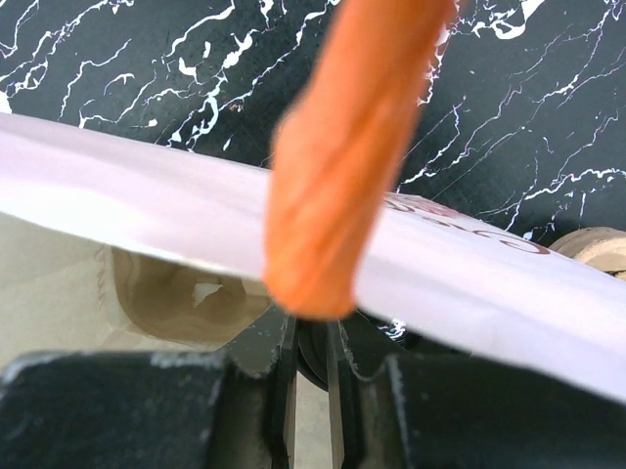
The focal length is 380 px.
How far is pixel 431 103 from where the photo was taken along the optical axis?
276 millimetres

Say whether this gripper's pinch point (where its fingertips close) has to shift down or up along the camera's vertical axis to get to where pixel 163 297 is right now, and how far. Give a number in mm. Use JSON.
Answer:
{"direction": "down", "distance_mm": 23}

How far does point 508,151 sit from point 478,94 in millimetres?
47

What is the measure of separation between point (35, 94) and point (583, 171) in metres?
0.418

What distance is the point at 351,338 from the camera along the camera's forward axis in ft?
0.286

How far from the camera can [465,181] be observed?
0.932 ft

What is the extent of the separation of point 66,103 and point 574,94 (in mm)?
378

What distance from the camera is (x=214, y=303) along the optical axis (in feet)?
0.880

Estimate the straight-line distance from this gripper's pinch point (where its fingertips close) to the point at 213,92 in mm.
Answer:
201

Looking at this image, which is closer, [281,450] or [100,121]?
[281,450]

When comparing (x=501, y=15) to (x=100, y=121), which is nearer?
(x=501, y=15)

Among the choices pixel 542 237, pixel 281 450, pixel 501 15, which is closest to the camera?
pixel 281 450

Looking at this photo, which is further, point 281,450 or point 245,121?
point 245,121

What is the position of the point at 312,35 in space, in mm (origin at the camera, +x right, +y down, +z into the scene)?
(-3, -146, 273)

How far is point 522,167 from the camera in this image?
11.02 inches

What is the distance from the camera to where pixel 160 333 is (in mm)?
255

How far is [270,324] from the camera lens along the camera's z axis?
97 millimetres

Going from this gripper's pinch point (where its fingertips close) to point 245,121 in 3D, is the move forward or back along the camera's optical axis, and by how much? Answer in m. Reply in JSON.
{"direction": "forward", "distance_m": 0.138}

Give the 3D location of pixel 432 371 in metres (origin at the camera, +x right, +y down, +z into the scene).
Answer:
(0.010, 0.011, 0.033)

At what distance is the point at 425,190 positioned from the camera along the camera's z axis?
0.942 ft

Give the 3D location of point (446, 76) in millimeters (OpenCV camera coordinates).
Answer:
(93, -116, 272)

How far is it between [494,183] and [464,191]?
0.023 m

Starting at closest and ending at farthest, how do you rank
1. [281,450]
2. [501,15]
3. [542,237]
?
[281,450]
[501,15]
[542,237]

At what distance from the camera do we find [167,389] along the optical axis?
32 mm

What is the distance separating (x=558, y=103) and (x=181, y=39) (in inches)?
10.92

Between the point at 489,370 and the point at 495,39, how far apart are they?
299mm

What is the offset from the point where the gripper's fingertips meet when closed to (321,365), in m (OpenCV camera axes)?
(0.004, 0.038, 0.023)
